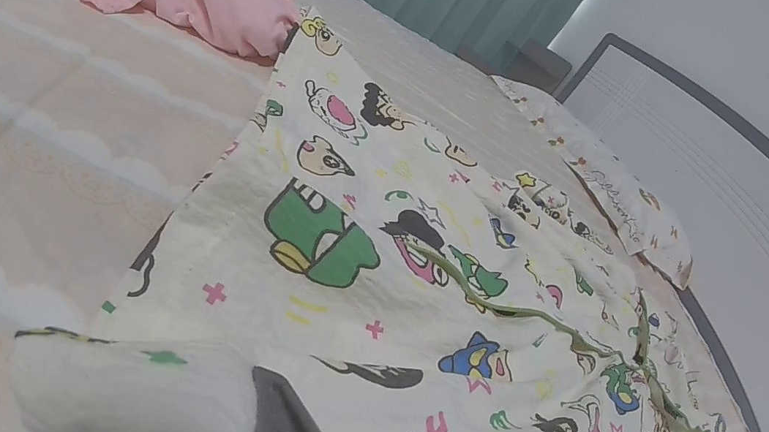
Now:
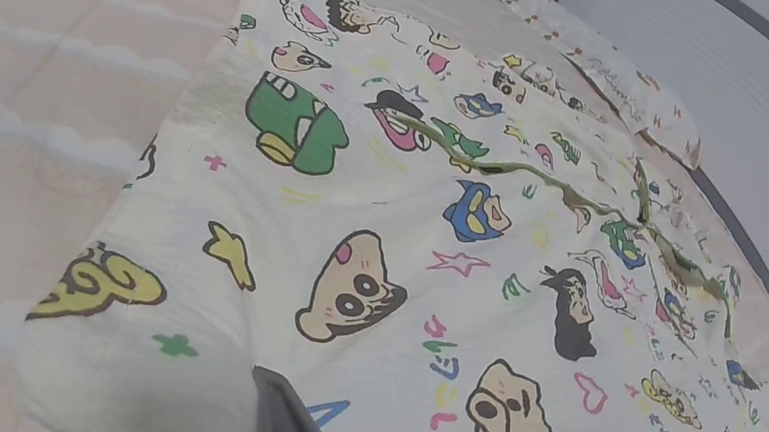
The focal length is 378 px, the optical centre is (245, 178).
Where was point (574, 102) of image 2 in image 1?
[581, 228]
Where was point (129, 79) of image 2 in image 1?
[88, 186]
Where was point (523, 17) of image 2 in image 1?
[529, 119]
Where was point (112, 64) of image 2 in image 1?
[72, 160]
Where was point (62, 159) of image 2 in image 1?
out of view
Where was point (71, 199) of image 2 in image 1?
out of view
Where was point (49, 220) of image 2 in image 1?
out of view
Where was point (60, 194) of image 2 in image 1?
out of view
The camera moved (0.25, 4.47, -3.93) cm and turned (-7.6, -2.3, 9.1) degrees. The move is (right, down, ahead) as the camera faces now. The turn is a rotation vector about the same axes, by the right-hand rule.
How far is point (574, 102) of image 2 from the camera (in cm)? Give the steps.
Match in image 1: (581, 228)
Lens distortion: too large to triangulate
Estimated depth ~ 38.9 cm
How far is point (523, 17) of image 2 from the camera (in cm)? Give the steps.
Match in image 1: (529, 119)
Lens distortion: too large to triangulate
Estimated depth ~ 85.3 cm
